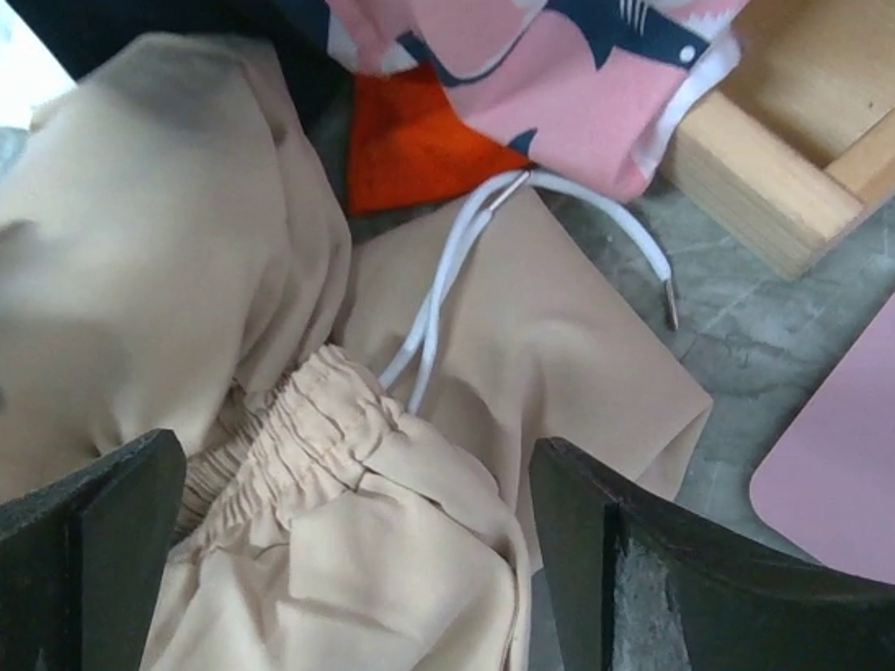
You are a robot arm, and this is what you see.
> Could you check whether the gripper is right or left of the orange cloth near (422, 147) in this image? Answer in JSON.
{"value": "left"}
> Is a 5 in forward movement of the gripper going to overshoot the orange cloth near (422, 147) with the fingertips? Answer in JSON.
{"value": false}
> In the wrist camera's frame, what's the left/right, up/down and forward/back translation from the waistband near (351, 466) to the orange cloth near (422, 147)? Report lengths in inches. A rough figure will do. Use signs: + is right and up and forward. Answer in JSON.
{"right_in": 1, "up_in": 5, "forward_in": 3}
